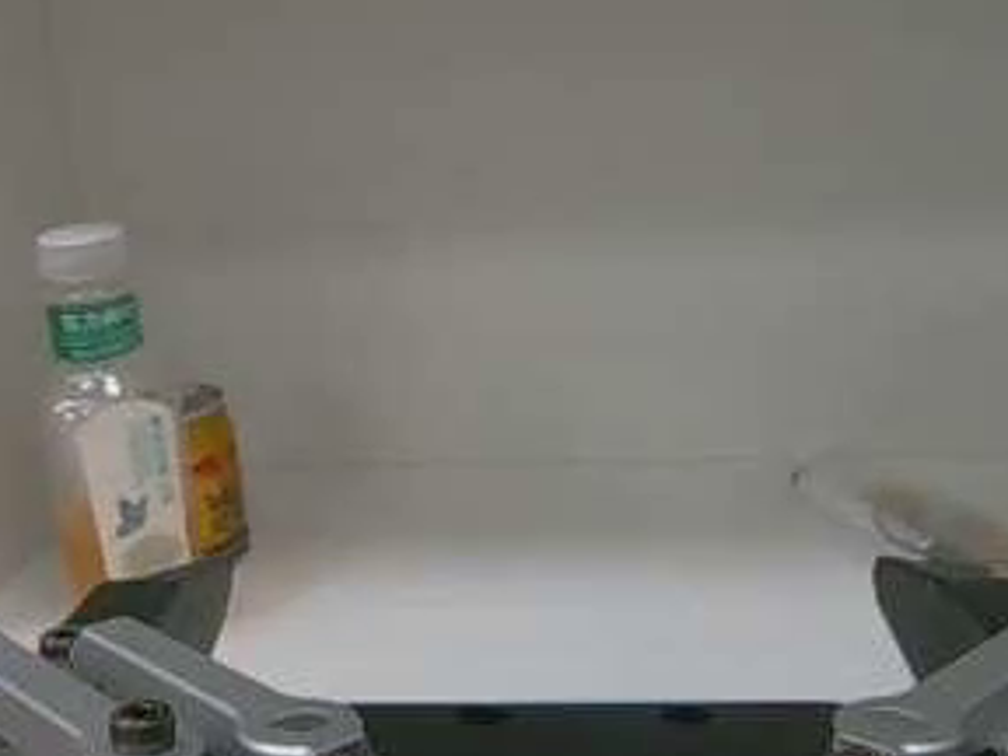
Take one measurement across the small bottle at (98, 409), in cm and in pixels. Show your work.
True size ≈ 5.3 cm
Edge pixels: (46, 413), (168, 404)
Size in pixels = sqrt((168 - 46)^2 + (413 - 404)^2) = 122 px
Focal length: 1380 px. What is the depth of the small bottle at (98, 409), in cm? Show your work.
Distance from the camera = focal length * true size / size in pixels = 1380 * 5.3 / 122 = 60.0 cm
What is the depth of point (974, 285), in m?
0.75
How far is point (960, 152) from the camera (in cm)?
73.4
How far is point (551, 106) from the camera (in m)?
0.76
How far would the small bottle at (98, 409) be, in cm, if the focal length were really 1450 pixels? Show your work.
Distance from the camera = focal length * true size / size in pixels = 1450 * 5.3 / 122 = 63.0 cm
